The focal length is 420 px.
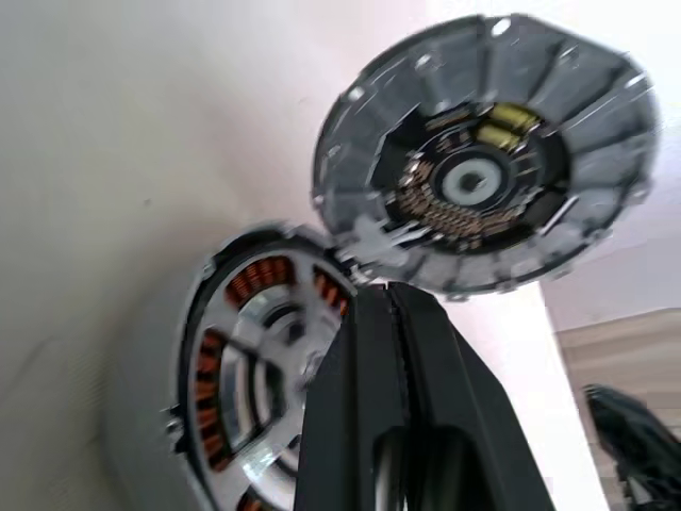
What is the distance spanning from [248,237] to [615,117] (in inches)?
3.76

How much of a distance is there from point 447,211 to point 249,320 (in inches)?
2.59

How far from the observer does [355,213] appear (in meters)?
0.13

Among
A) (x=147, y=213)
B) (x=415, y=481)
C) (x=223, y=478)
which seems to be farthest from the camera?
(x=147, y=213)

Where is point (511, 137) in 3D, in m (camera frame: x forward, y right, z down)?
(0.110, 0.044, -0.032)

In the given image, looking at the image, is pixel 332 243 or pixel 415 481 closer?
pixel 415 481

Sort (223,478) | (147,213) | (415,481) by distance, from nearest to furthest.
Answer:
(415,481) < (223,478) < (147,213)

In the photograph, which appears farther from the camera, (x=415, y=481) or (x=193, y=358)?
(x=193, y=358)

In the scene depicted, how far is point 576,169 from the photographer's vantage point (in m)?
0.11

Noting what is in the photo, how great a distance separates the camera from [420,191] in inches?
4.87

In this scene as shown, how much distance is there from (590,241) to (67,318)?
132mm

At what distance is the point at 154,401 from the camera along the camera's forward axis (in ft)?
0.27

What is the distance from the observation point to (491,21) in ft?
0.29

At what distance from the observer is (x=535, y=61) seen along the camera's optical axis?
0.09 meters

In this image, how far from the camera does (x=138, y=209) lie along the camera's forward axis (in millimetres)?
113

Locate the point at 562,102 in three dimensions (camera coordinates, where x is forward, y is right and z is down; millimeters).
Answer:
(98, 51, -37)

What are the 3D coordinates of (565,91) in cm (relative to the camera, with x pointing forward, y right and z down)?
(9.6, 5.1, -3.9)

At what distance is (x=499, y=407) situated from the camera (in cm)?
6.2

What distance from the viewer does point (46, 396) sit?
84mm

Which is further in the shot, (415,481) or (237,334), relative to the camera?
(237,334)

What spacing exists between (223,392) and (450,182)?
83 mm

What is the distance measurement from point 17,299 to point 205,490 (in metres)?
0.06

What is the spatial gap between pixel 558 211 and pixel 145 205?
114 millimetres
